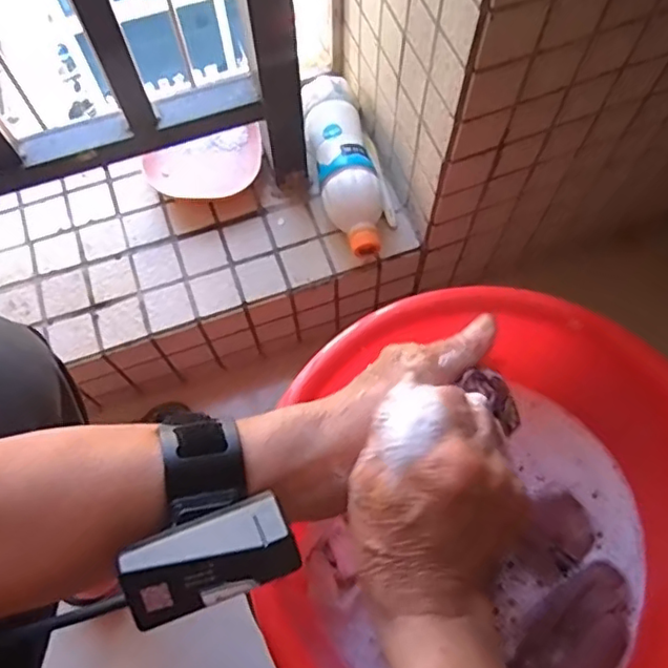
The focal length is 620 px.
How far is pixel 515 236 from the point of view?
723 mm

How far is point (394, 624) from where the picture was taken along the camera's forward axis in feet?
0.848

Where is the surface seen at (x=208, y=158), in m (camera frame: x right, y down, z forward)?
(-0.142, -0.199, 0.696)

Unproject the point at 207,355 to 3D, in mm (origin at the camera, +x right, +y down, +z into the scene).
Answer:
(-144, 24, 698)

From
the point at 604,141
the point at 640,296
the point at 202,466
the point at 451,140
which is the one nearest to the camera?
the point at 202,466

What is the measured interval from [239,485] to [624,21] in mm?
428

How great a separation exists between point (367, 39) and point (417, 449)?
0.492 metres

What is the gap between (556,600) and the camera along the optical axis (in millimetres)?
481

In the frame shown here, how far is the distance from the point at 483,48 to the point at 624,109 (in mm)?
219

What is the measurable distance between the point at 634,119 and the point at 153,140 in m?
0.455

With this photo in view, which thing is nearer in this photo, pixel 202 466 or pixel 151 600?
pixel 151 600

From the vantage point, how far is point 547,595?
1.591 ft

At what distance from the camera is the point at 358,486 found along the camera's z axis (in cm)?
27.5

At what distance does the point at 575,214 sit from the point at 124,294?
516mm

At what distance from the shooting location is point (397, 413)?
27.5cm

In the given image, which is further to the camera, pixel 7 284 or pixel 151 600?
pixel 7 284

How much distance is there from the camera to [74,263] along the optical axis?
654 millimetres

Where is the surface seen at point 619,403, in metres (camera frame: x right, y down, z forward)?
(0.213, 0.052, 0.460)

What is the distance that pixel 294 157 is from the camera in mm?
649

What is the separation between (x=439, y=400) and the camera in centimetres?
28.0

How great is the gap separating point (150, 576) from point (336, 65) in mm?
639

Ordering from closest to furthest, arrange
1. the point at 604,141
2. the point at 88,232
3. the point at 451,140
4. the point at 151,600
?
the point at 151,600, the point at 451,140, the point at 604,141, the point at 88,232

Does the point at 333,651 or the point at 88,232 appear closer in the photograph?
the point at 333,651
